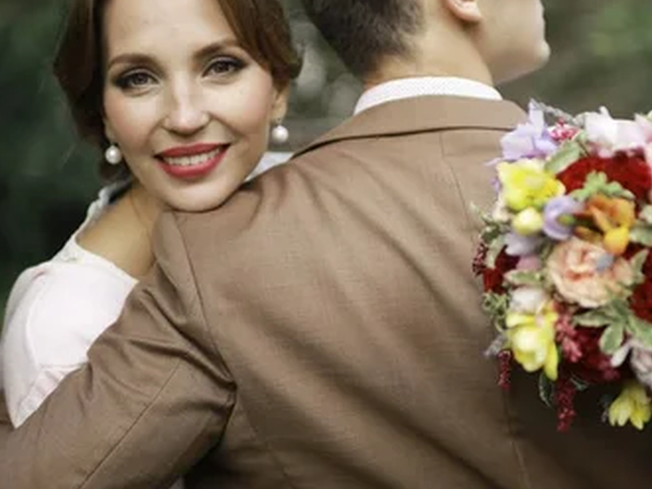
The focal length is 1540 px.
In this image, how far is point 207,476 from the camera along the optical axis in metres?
2.53

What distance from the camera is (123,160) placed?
3.01 meters

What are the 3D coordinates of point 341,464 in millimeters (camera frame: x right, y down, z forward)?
(25, 344, 2415)

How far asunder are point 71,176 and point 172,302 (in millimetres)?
9767

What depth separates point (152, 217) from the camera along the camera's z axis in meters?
2.87

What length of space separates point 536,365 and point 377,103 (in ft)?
2.27

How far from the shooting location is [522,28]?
270cm

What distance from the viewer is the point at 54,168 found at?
11638 millimetres

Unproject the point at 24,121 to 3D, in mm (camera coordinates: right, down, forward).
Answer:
(-2234, -914, 11508)

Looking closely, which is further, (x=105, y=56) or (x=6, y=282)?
(x=6, y=282)

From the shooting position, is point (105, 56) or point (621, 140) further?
point (105, 56)

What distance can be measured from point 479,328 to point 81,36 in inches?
35.5

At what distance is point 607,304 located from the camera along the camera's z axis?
2.04 meters

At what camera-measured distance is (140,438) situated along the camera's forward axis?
229 centimetres

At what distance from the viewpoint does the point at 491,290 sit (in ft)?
7.13

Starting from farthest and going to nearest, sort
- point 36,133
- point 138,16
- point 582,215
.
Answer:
point 36,133, point 138,16, point 582,215

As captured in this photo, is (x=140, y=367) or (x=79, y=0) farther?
(x=79, y=0)

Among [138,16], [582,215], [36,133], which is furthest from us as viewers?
[36,133]

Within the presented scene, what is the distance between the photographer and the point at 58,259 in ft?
9.05

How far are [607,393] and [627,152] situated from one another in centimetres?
38

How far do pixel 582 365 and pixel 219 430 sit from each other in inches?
23.5

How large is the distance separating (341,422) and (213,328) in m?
0.25

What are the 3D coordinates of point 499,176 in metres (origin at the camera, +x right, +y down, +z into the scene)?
(0.25, -0.10, 2.19)
